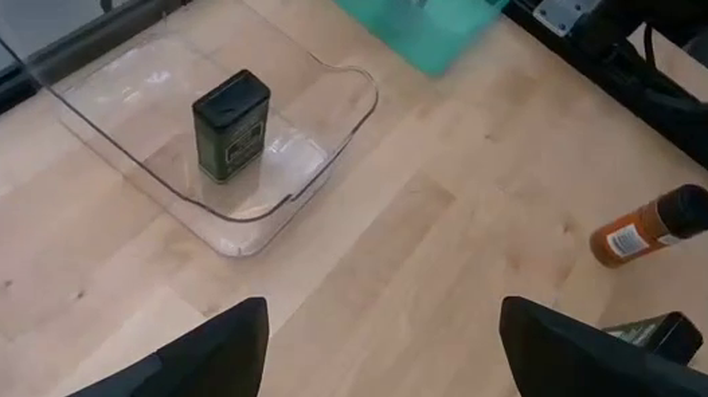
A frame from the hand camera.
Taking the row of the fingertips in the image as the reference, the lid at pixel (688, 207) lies above it.
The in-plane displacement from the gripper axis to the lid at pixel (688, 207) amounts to 0.291 m right and 0.041 m down.
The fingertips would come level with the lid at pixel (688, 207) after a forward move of 0.268 m.
